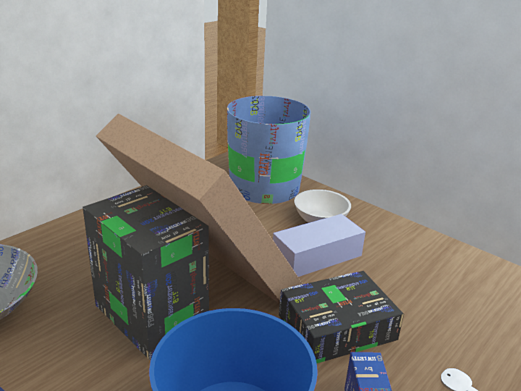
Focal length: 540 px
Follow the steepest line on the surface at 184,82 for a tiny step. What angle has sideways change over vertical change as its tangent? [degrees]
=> About 0°
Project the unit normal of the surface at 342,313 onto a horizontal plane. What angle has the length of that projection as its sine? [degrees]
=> About 0°
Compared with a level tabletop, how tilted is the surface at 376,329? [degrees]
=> About 90°
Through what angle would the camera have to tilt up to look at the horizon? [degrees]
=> About 29°
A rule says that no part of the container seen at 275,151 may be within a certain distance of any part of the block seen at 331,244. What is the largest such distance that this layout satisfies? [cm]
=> About 11.3 cm
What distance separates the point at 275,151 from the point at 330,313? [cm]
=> About 28.9 cm
